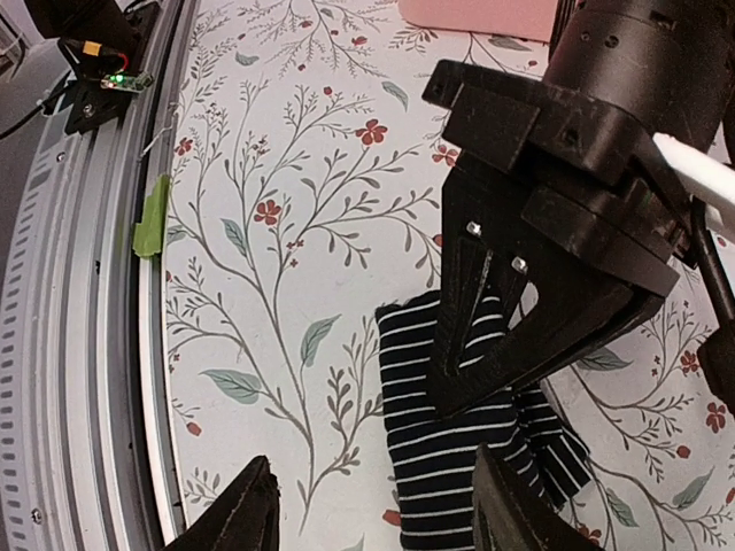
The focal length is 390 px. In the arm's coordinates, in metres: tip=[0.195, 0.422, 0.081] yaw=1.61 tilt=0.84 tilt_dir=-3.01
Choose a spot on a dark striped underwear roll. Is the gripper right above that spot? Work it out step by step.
Dark striped underwear roll: pixel (430, 448)
Spot straight below the gripper: (387, 460)
Error right in the image ≈ 0.016 m
Error up in the image ≈ 0.004 m
Image right, in the arm's axes = (cos(yaw), sin(yaw)) = (cos(1.61), sin(1.61)) = (-0.039, 0.999)
Image up, in the arm's axes = (-sin(yaw), cos(yaw)) = (-0.999, -0.039)
Move = error right × image right + error up × image up = 0.016 × (-0.039, 0.999) + 0.004 × (-0.999, -0.039) = (-0.005, 0.016) m
Goal = tip + move = (0.195, 0.422) + (-0.005, 0.016) = (0.190, 0.438) m
Length of the move = √((-0.005)² + 0.016²) = 0.017 m
Lined up (within 0.02 m)? 0.017 < 0.02, so yes
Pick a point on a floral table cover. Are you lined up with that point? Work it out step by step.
Floral table cover: pixel (312, 160)
Spot straight below the gripper: (387, 460)
Error right in the image ≈ -0.039 m
Error up in the image ≈ 0.159 m
Image right, in the arm's axes = (cos(yaw), sin(yaw)) = (cos(1.61), sin(1.61)) = (-0.039, 0.999)
Image up, in the arm's axes = (-sin(yaw), cos(yaw)) = (-0.999, -0.039)
Move = error right × image right + error up × image up = -0.039 × (-0.039, 0.999) + 0.159 × (-0.999, -0.039) = (-0.157, -0.045) m
Goal = tip + move = (0.195, 0.422) + (-0.157, -0.045) = (0.038, 0.377) m
Length of the move = √((-0.157)² + (-0.045)²) = 0.163 m
Lined up (within 0.02 m)? 0.163 ≥ 0.02, so no
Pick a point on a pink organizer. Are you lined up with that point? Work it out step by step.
Pink organizer: pixel (513, 17)
Spot straight below the gripper: (387, 460)
Error right in the image ≈ 0.105 m
Error up in the image ≈ 0.271 m
Image right, in the arm's axes = (cos(yaw), sin(yaw)) = (cos(1.61), sin(1.61)) = (-0.039, 0.999)
Image up, in the arm's axes = (-sin(yaw), cos(yaw)) = (-0.999, -0.039)
Move = error right × image right + error up × image up = 0.105 × (-0.039, 0.999) + 0.271 × (-0.999, -0.039) = (-0.275, 0.094) m
Goal = tip + move = (0.195, 0.422) + (-0.275, 0.094) = (-0.080, 0.516) m
Length of the move = √((-0.275)² + 0.094²) = 0.291 m
Lined up (within 0.02 m)? 0.291 ≥ 0.02, so no
